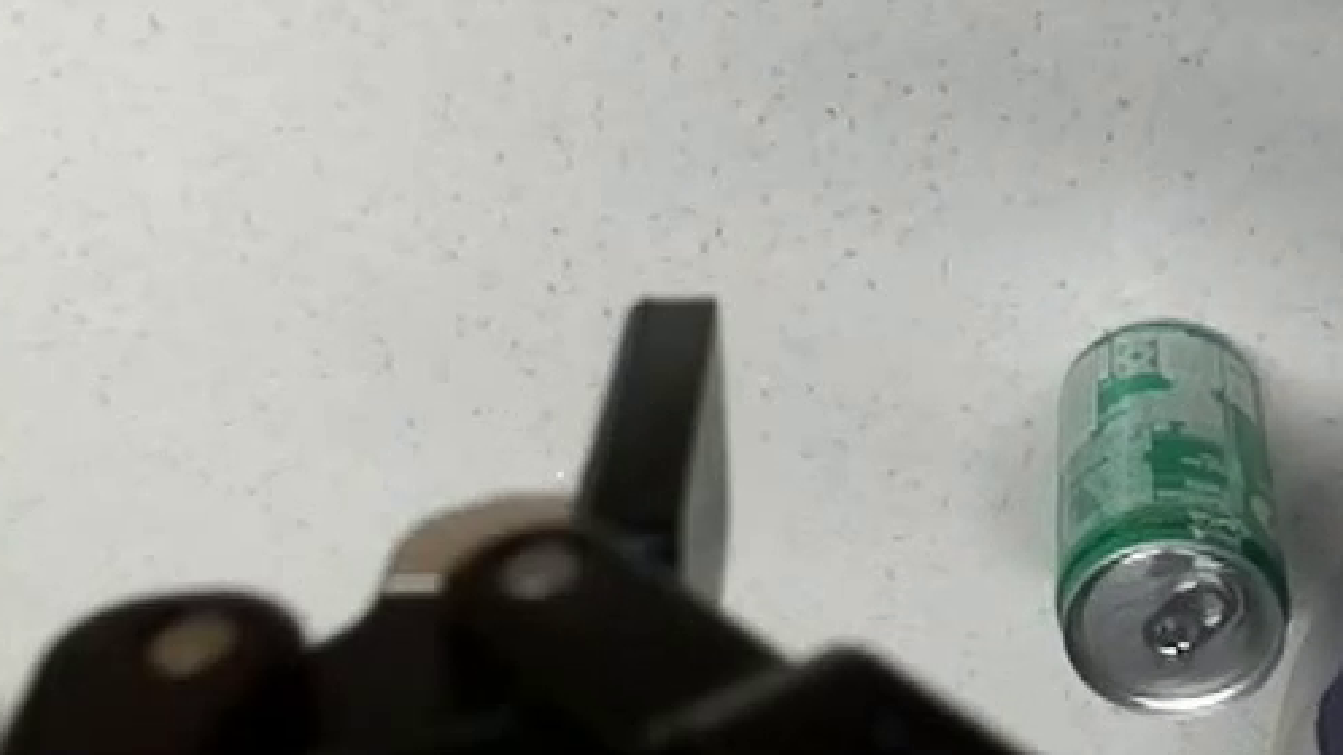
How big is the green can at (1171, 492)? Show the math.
Actual size ≈ 10.5 cm
Edges: (1171, 322), (1171, 710)
Apparent size = 710 - 322 = 388 px
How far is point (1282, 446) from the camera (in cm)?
56.2
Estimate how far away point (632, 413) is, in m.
0.137
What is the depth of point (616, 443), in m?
0.134
